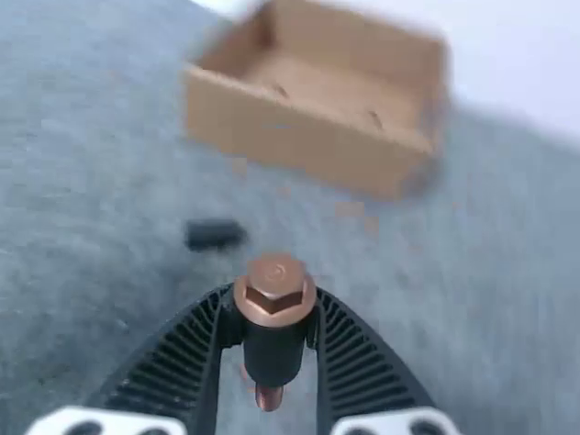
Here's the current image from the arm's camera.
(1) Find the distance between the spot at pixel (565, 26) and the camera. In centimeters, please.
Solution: The distance between the lens and the spot at pixel (565, 26) is 38.7 centimeters.
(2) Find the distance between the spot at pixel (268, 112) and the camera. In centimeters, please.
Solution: The distance between the lens and the spot at pixel (268, 112) is 30.5 centimeters.
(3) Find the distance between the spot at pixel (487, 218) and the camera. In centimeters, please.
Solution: The distance between the lens and the spot at pixel (487, 218) is 32.4 centimeters.
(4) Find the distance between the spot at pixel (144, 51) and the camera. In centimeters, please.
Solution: The distance between the lens and the spot at pixel (144, 51) is 40.0 centimeters.
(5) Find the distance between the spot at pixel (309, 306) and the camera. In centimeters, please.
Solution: The distance between the lens and the spot at pixel (309, 306) is 10.6 centimeters.
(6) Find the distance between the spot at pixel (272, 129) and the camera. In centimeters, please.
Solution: The distance between the lens and the spot at pixel (272, 129) is 31.7 centimeters.
